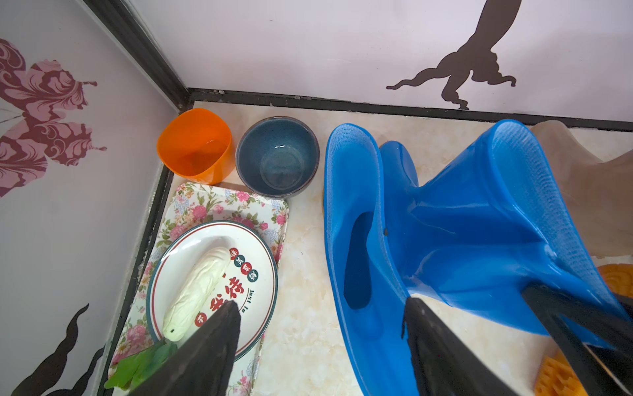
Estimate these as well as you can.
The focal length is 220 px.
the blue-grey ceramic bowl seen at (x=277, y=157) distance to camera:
41.6cm
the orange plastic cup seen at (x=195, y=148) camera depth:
41.1cm
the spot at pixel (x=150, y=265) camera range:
35.8cm
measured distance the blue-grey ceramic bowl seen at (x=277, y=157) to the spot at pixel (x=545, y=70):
52.8cm
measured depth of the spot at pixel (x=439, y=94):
47.1cm
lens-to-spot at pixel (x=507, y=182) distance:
14.6cm
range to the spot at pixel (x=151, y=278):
33.9cm
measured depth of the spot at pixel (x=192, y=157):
41.2cm
